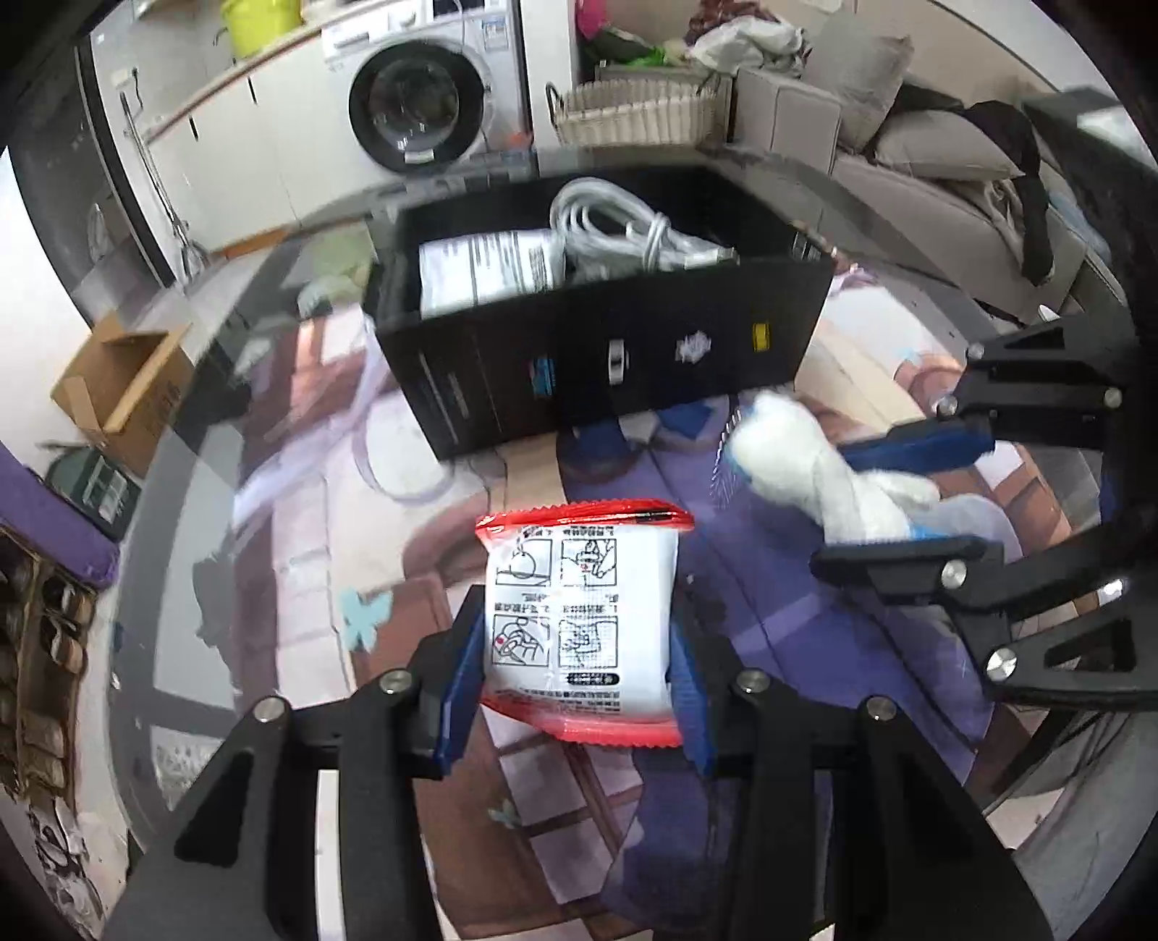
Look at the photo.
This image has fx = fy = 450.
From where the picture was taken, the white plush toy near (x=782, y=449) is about 0.13 m away.
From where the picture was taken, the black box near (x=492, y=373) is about 0.15 m away.
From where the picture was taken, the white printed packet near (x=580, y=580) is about 0.11 m away.
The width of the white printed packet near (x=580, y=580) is 0.04 m.
